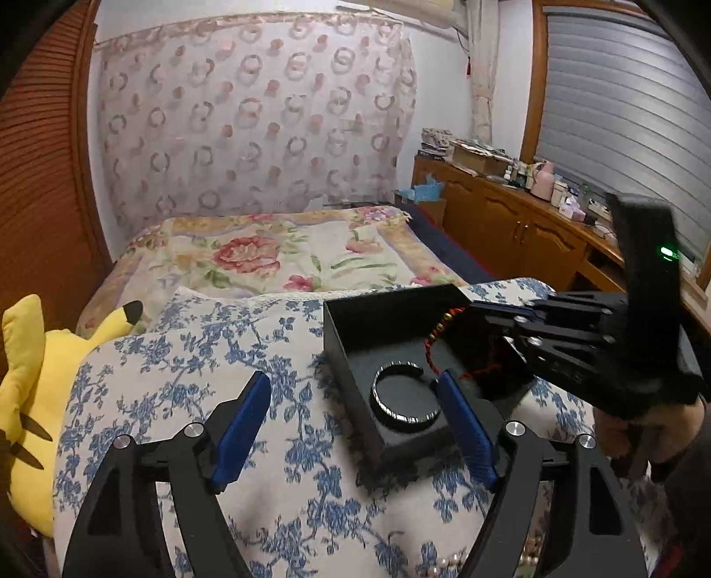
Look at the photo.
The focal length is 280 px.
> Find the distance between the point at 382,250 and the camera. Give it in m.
Approximately 1.05 m.
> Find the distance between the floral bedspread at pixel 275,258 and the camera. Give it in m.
Approximately 0.94 m.
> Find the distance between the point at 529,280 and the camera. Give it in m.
Approximately 0.40 m.
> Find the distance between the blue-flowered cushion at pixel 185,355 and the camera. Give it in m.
Approximately 0.22 m.
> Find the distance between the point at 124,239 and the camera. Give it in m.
Approximately 1.49 m.
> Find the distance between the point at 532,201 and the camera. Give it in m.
Approximately 1.23 m.
